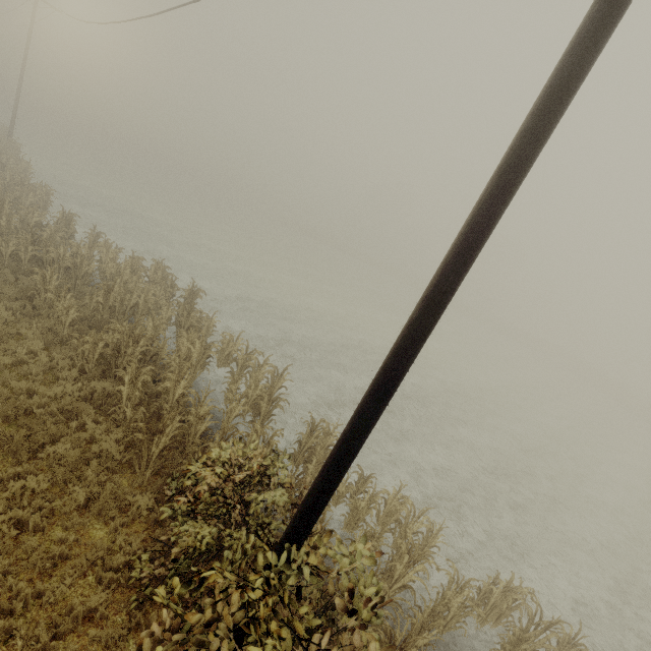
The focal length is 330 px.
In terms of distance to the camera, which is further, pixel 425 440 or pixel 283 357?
pixel 283 357

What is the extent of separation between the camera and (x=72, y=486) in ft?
21.6

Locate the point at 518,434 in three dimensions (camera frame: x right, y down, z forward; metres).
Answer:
(11.52, 6.54, 19.45)

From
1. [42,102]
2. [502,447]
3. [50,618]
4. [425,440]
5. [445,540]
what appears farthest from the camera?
[42,102]

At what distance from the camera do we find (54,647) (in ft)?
15.1

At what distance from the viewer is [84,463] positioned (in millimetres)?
7250

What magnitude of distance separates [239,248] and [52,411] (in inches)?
1103

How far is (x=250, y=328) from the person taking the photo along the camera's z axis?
17.4m

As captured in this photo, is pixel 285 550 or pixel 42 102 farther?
pixel 42 102

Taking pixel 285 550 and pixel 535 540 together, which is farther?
pixel 535 540

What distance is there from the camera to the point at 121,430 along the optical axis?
761cm

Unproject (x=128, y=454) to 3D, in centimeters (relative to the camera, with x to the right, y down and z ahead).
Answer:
(-447, 292, 739)

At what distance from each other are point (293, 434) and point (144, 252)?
54.8 ft

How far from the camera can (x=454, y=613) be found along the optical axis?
275 inches

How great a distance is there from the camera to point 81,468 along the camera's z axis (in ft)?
21.9

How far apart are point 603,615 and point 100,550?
13.7m

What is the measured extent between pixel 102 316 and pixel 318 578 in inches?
452

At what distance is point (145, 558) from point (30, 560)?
1683 millimetres

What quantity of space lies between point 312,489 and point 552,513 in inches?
590

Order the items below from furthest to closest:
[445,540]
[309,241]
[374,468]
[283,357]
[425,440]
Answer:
[309,241] > [283,357] > [425,440] > [374,468] > [445,540]
